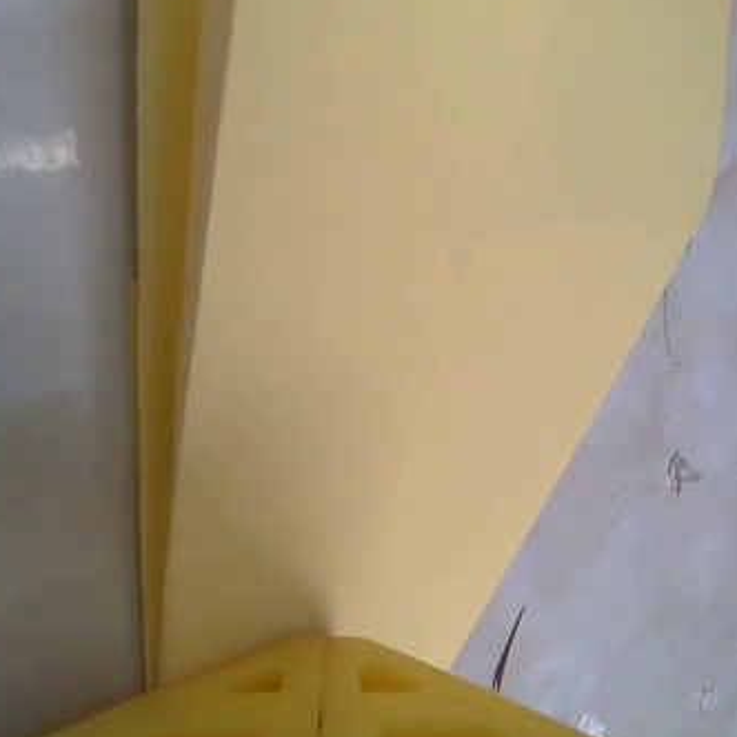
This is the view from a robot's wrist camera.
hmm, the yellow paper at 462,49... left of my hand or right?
right

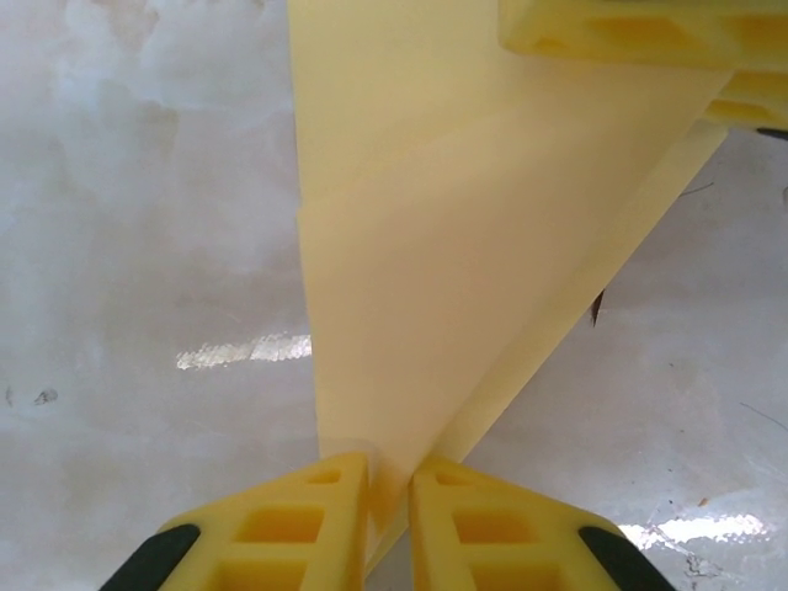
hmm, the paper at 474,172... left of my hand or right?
right

